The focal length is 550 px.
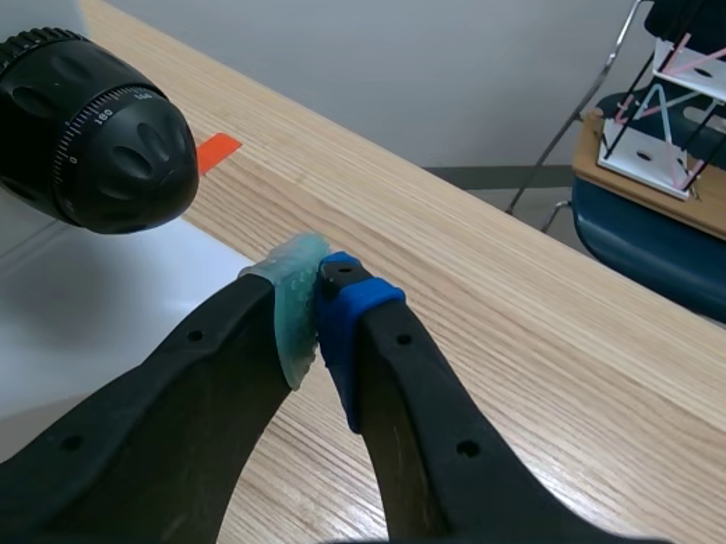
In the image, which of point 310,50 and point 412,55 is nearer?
point 310,50

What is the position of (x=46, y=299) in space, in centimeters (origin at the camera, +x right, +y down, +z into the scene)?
(-12.2, 1.0, 21.0)

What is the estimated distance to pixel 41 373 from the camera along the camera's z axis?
20.1 cm

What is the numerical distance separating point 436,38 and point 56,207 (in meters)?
1.107

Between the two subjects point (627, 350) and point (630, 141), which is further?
point (630, 141)

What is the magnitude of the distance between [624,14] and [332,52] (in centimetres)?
60.1

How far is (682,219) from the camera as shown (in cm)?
97.0

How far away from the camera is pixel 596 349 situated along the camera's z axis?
1.074 ft

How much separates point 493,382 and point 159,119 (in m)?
0.217

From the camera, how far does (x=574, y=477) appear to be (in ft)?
0.901

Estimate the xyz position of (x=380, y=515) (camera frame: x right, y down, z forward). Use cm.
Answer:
(0.8, 11.0, 24.7)

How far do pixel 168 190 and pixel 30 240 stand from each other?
0.085 m

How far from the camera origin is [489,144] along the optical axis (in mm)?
1369

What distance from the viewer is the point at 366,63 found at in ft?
3.767

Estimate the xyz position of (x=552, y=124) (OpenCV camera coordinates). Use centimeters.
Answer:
(46.0, -35.8, 131.4)

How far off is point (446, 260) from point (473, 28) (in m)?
0.946

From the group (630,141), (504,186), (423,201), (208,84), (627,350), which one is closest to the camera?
(627,350)

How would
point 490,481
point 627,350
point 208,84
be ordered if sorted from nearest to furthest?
1. point 490,481
2. point 627,350
3. point 208,84

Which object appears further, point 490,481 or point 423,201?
point 423,201

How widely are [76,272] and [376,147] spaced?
0.249m

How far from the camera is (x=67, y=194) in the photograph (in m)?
0.160

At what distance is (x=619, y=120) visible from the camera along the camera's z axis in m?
1.065

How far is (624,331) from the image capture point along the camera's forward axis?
340 mm
